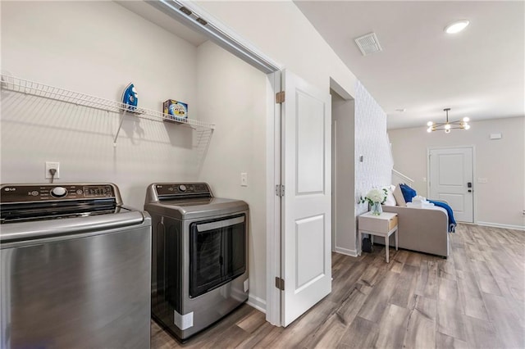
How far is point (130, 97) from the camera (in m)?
1.958
